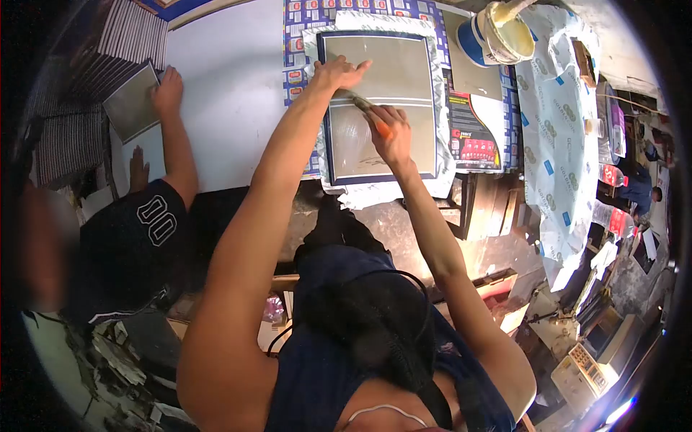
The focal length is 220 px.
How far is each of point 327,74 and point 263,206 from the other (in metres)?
0.275

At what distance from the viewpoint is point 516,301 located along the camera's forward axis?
1603 millimetres

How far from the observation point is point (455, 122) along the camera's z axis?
559mm

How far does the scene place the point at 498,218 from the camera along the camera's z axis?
0.853 meters

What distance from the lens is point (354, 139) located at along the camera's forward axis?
1.770ft

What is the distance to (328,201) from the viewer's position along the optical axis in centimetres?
121.9

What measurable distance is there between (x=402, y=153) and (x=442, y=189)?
317 mm

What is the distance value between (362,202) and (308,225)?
92.6 cm

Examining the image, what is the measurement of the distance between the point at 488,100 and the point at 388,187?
45.8 cm

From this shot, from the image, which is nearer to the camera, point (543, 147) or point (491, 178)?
point (543, 147)

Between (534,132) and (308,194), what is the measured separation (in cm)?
127.0

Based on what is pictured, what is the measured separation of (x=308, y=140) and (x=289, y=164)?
0.201 feet

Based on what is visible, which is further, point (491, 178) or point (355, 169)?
point (491, 178)

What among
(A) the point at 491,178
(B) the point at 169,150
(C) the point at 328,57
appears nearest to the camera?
(B) the point at 169,150

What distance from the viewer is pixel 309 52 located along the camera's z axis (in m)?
0.459

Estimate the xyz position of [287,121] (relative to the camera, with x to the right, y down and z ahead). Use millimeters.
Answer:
(-82, -131, 283)

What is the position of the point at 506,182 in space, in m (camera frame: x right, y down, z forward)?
(0.730, -0.147, 0.800)

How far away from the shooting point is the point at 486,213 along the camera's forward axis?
0.838 metres

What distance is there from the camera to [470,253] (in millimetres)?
1657

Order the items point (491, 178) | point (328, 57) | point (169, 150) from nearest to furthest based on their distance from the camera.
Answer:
point (169, 150)
point (328, 57)
point (491, 178)

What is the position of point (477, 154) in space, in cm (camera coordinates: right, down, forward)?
(41.2, -19.1, 58.6)

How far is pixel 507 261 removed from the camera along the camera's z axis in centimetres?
178.6

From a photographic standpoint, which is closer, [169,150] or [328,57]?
[169,150]
